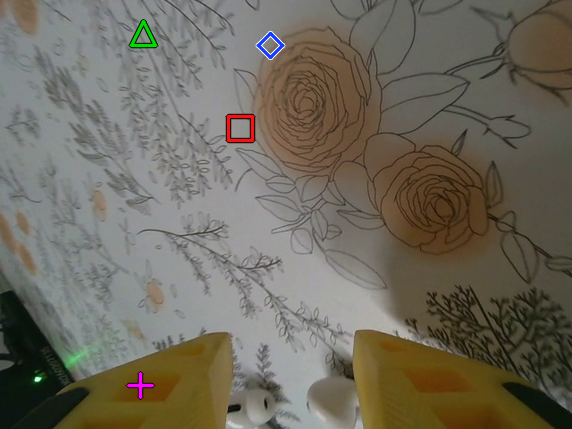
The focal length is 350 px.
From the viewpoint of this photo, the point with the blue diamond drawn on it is 99mm away.
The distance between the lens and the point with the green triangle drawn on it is 129mm.
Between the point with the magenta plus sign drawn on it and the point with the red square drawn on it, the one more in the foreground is the point with the magenta plus sign drawn on it.
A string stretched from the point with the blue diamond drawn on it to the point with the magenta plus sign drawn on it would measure 91mm.
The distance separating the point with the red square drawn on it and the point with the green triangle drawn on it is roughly 57mm.
